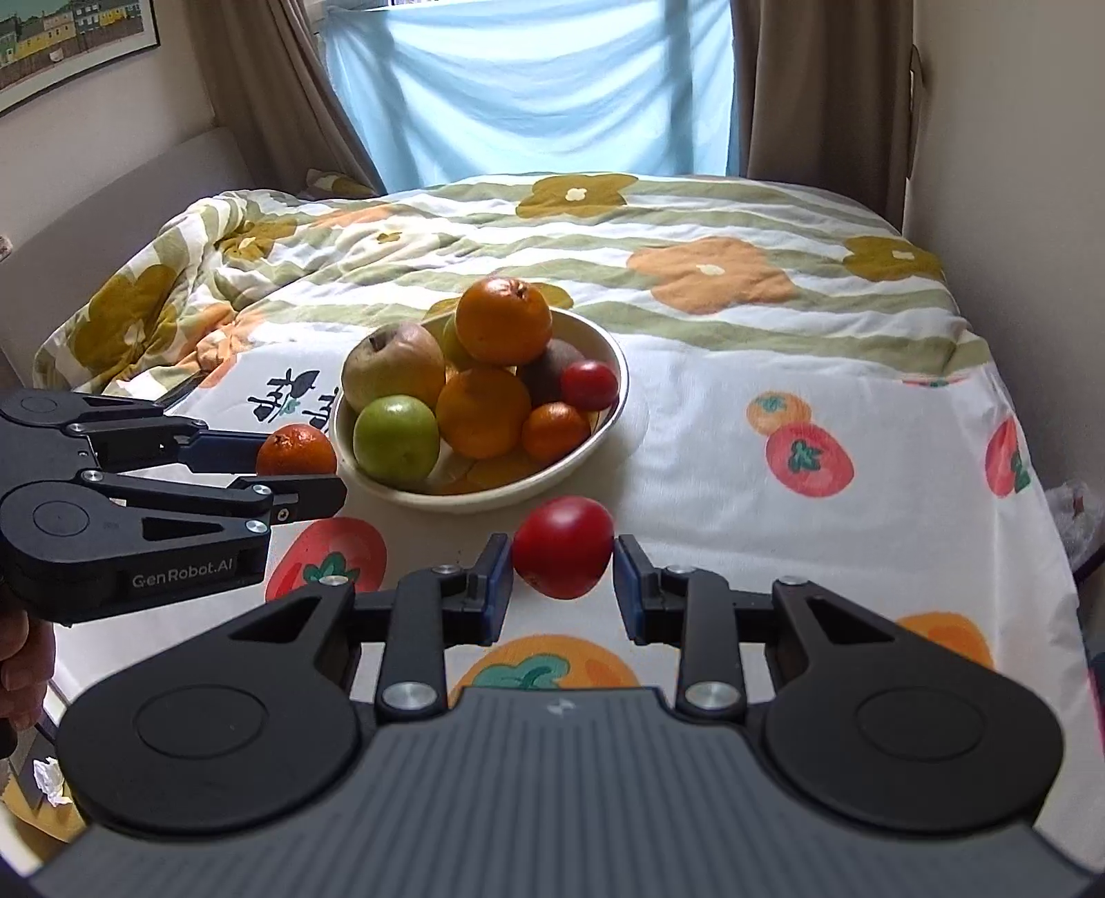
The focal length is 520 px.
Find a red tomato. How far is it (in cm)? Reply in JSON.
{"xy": [563, 557], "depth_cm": 14.1}
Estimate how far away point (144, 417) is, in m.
0.172
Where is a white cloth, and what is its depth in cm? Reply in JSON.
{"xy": [794, 388], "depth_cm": 34.9}
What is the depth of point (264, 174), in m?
1.490
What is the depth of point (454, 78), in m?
1.343
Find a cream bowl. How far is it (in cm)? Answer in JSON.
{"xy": [608, 418], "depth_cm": 29.8}
